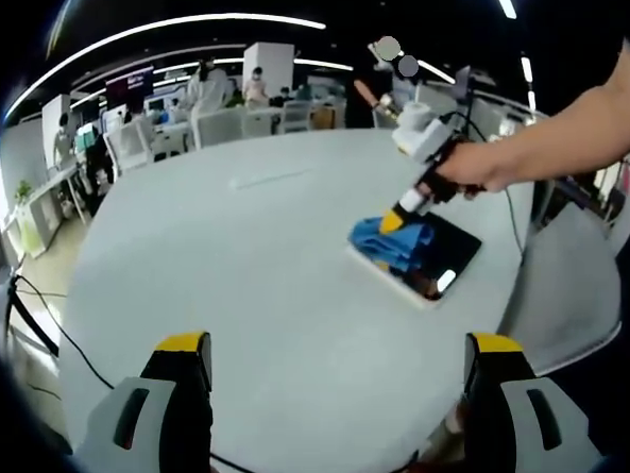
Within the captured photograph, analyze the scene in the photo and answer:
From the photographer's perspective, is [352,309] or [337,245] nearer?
[352,309]

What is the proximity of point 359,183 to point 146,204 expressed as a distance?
59.4 centimetres

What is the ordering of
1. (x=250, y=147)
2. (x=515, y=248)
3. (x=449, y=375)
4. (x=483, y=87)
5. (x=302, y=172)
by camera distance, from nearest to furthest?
(x=449, y=375)
(x=515, y=248)
(x=302, y=172)
(x=250, y=147)
(x=483, y=87)

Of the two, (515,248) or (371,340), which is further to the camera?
(515,248)

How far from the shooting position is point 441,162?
0.25m

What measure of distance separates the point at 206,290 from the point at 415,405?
0.28m

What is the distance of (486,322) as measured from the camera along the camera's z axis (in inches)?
8.70

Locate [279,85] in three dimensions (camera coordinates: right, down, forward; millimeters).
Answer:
(-900, -3579, 4469)

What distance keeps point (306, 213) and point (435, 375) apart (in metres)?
0.35

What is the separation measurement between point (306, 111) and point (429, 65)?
3.43 m

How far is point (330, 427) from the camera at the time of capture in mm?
145

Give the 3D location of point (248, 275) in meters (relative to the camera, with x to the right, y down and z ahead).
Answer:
(-0.093, 0.054, 0.301)

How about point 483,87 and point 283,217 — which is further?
point 483,87

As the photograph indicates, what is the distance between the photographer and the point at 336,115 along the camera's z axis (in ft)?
12.97

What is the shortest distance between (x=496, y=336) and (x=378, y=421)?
14.1cm

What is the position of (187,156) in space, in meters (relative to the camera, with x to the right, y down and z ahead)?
(-0.589, -0.359, 0.867)

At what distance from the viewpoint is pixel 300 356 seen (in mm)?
207

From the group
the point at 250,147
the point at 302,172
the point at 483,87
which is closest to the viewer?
the point at 302,172

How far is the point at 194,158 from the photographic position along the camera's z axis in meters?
0.82

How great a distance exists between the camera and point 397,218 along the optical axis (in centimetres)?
31.3

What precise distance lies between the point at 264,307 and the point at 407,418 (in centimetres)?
20.1

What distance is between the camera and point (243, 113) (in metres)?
1.60

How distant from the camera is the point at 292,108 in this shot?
2891 mm
